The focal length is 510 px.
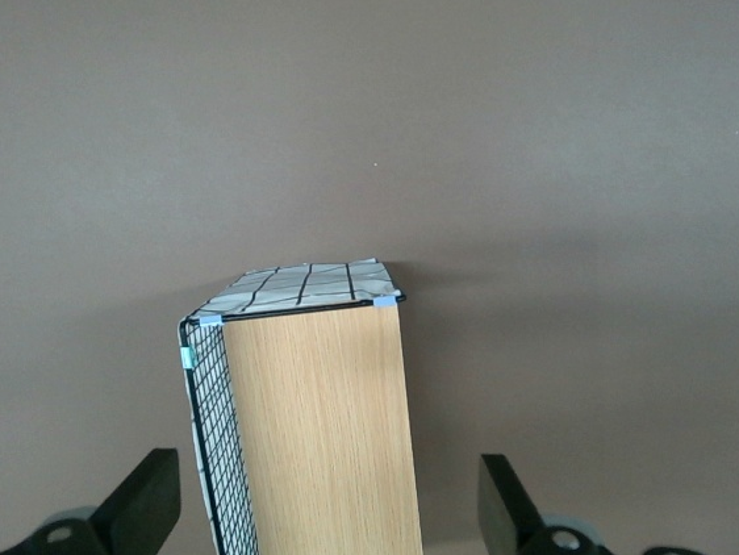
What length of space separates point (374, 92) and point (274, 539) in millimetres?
441

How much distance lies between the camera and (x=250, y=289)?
45.8 centimetres

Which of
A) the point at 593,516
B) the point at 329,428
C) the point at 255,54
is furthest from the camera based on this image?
the point at 593,516

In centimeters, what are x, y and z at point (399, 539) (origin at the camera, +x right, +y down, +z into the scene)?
(2.5, 22.1, 42.2)

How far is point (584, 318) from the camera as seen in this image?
0.58 metres

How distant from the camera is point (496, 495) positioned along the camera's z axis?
0.12 m

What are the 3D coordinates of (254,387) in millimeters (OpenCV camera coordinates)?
(-91, 87, 401)

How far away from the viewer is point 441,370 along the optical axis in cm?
58.3

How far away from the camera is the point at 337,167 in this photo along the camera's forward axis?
21.64 inches

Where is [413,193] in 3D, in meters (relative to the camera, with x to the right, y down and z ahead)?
(0.048, -0.090, 0.557)

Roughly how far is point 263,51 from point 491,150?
260 millimetres

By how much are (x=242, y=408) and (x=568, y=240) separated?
39.1cm

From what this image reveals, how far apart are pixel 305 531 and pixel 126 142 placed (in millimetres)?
425

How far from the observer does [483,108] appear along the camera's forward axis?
54.8cm

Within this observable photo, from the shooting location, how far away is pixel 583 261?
1.878 ft

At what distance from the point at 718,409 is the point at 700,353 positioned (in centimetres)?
7.5

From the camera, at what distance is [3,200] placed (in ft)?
1.76

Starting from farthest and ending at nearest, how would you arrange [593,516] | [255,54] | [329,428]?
[593,516], [255,54], [329,428]

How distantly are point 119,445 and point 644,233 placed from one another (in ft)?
2.10

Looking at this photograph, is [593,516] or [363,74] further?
[593,516]

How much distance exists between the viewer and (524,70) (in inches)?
21.44

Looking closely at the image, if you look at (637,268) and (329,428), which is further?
(637,268)

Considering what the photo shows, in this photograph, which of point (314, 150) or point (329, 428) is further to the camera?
point (314, 150)
